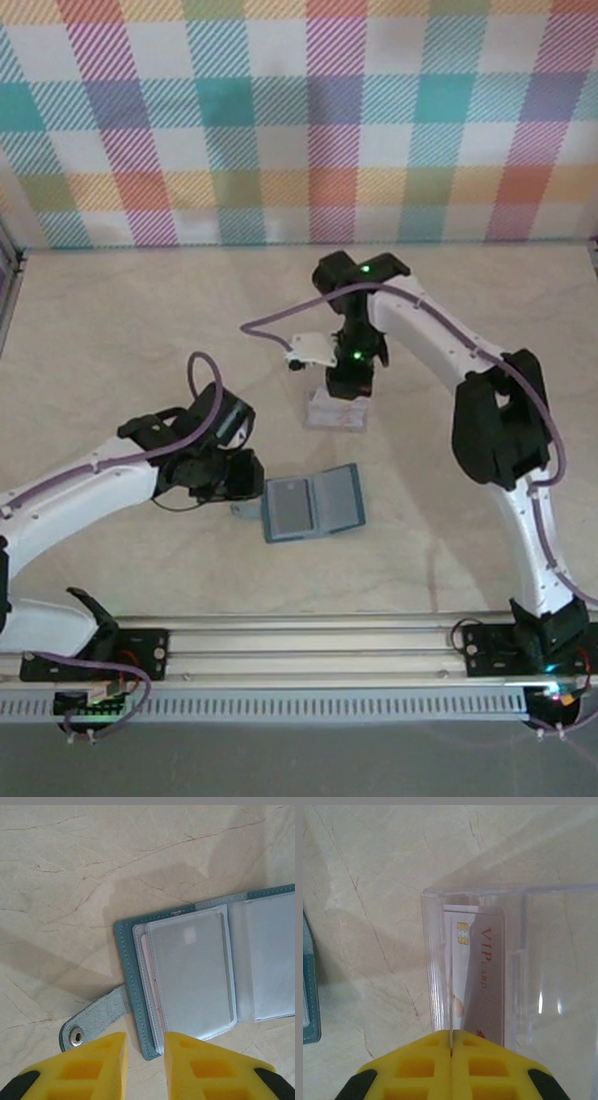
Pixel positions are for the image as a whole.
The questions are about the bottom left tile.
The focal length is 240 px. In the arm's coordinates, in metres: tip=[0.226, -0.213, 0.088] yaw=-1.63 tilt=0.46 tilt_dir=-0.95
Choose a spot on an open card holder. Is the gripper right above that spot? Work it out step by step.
Open card holder: pixel (227, 965)
Where the gripper would land: (106, 991)
Offset right in the image ≈ 0.086 m
Offset up in the image ≈ 0.012 m
Image right, in the arm's axes = (cos(yaw), sin(yaw)) = (cos(-1.63), sin(-1.63)) = (-0.059, -0.998)
Image up, in the arm's axes = (-sin(yaw), cos(yaw)) = (0.998, -0.059)
Move = offset right × image right + offset up × image up = 0.086 × (-0.059, -0.998) + 0.012 × (0.998, -0.059) = (0.007, -0.087) m
New position = tip + move = (0.226, -0.213) + (0.007, -0.087) = (0.233, -0.300) m
Distance to move = √(0.007² + (-0.087)²) = 0.087 m
Lined up (within 0.02 m)? 0.087 ≥ 0.02, so no
